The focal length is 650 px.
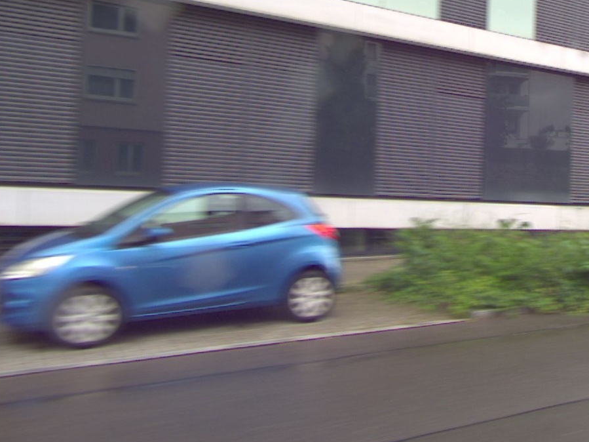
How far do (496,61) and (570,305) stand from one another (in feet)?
24.0

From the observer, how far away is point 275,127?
1188 cm

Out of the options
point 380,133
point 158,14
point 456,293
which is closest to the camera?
point 456,293

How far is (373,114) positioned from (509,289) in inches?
214

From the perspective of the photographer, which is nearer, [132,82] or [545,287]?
[545,287]

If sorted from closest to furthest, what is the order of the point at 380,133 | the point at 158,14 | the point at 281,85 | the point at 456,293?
the point at 456,293, the point at 158,14, the point at 281,85, the point at 380,133

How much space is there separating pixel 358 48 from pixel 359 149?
1.90 m

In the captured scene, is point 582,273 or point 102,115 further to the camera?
point 102,115

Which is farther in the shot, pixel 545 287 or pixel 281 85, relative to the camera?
pixel 281 85

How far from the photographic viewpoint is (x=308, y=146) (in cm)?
1213

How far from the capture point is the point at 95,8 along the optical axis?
1063 centimetres

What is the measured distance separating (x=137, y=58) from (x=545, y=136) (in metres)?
9.16

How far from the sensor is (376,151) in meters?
12.7

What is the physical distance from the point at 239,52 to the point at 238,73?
371 millimetres

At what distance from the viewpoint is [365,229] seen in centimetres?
1282

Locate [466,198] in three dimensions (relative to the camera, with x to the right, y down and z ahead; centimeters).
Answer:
(378, -46, 1380)

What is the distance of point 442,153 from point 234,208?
7.39 m

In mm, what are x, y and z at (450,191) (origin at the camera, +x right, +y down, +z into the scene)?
(3329, -597, 13465)

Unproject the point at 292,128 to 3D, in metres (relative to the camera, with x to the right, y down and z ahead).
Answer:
(-0.01, -1.64, 11.96)

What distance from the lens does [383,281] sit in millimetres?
9342

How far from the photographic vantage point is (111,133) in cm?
1082

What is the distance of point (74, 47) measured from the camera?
10551 millimetres

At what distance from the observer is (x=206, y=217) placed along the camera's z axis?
809 centimetres
